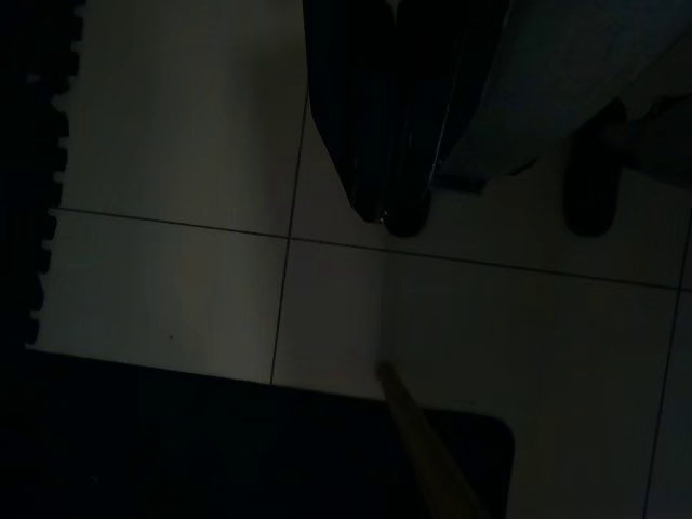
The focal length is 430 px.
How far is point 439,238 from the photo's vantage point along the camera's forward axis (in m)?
0.682

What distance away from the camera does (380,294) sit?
69.3cm

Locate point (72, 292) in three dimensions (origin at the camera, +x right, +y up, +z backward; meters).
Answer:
(-0.496, -0.048, -0.740)

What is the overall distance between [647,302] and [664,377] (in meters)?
0.125

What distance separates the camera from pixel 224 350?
0.720m

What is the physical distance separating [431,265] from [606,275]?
273 millimetres

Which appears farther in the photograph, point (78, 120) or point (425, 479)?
point (78, 120)

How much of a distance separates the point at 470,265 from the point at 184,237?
480mm

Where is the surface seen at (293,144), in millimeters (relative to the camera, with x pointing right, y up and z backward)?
(-96, 199, -693)

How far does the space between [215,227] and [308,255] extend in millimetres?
166

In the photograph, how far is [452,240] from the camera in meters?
0.680

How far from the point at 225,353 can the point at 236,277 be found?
0.132 m

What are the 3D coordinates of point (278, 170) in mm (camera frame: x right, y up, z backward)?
(-121, 157, -698)

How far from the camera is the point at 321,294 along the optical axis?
2.301ft

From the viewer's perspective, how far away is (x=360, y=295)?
696mm

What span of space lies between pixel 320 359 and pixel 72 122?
1.976ft

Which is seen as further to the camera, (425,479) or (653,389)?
(653,389)

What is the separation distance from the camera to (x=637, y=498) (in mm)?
683

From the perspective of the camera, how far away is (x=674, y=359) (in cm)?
66.7

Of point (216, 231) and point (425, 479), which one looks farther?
point (216, 231)

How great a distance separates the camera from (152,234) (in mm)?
723
